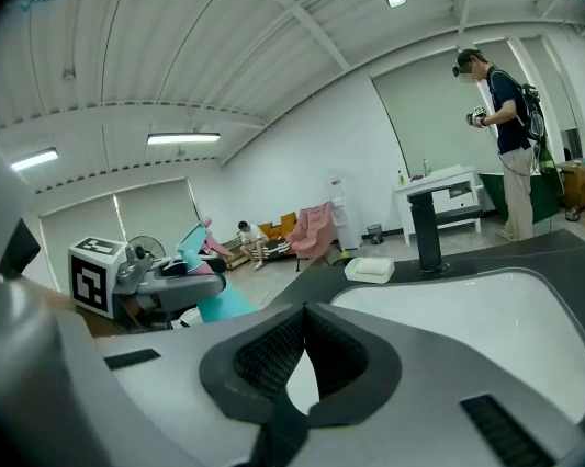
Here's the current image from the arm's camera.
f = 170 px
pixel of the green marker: Not visible
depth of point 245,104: 2.34 m
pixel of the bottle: 220,302
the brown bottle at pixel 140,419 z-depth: Can't see any brown bottle
